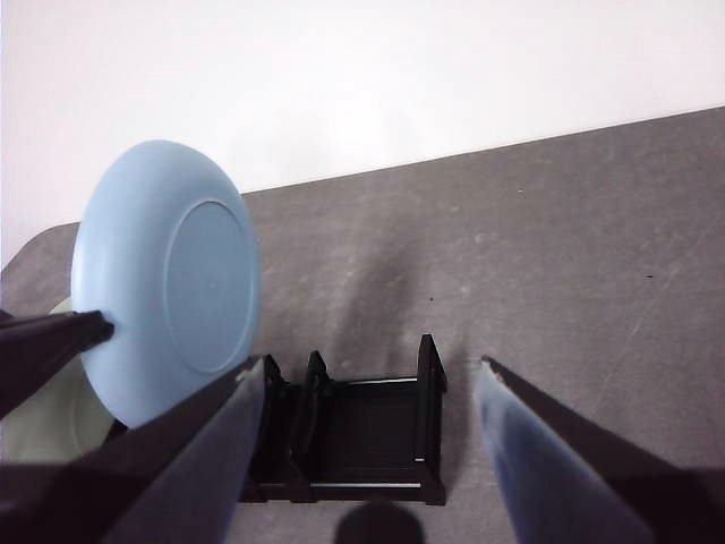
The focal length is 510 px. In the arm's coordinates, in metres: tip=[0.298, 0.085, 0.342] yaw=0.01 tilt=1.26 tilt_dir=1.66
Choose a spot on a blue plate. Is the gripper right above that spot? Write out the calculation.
Blue plate: pixel (163, 277)
Spot straight below the gripper: below the image
Gap right in the image ≈ -0.143 m
Gap up in the image ≈ 0.146 m
Image right, in the arm's axes = (cos(yaw), sin(yaw)) = (cos(0.01), sin(0.01)) = (1.000, 0.010)
Image up, in the arm's axes = (-sin(yaw), cos(yaw)) = (-0.010, 1.000)
Move = gap right × image right + gap up × image up = -0.143 × (1.000, 0.010) + 0.146 × (-0.010, 1.000) = (-0.144, 0.145) m
Target = tip + move = (0.298, 0.085) + (-0.144, 0.145) = (0.154, 0.230) m
Distance to move = √((-0.144)² + 0.145²) = 0.204 m
Lined up (within 0.02 m)? 0.204 ≥ 0.02, so no
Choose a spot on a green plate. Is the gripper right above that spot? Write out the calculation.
Green plate: pixel (44, 413)
Spot straight below the gripper: below the image
Gap right in the image ≈ -0.306 m
Gap up in the image ≈ 0.152 m
Image right, in the arm's axes = (cos(yaw), sin(yaw)) = (cos(0.01), sin(0.01)) = (1.000, 0.010)
Image up, in the arm's axes = (-sin(yaw), cos(yaw)) = (-0.010, 1.000)
Move = gap right × image right + gap up × image up = -0.306 × (1.000, 0.010) + 0.152 × (-0.010, 1.000) = (-0.308, 0.149) m
Target = tip + move = (0.298, 0.085) + (-0.308, 0.149) = (-0.010, 0.234) m
Distance to move = √((-0.308)² + 0.149²) = 0.342 m
Lined up (within 0.02 m)? 0.342 ≥ 0.02, so no
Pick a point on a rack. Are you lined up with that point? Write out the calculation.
Rack: pixel (375, 425)
Spot straight below the gripper: below the image
Gap right in the image ≈ -0.073 m
Gap up in the image ≈ 0.197 m
Image right, in the arm's axes = (cos(yaw), sin(yaw)) = (cos(0.01), sin(0.01)) = (1.000, 0.010)
Image up, in the arm's axes = (-sin(yaw), cos(yaw)) = (-0.010, 1.000)
Move = gap right × image right + gap up × image up = -0.073 × (1.000, 0.010) + 0.197 × (-0.010, 1.000) = (-0.075, 0.196) m
Target = tip + move = (0.298, 0.085) + (-0.075, 0.196) = (0.223, 0.281) m
Distance to move = √((-0.075)² + 0.196²) = 0.210 m
Lined up (within 0.02 m)? 0.210 ≥ 0.02, so no
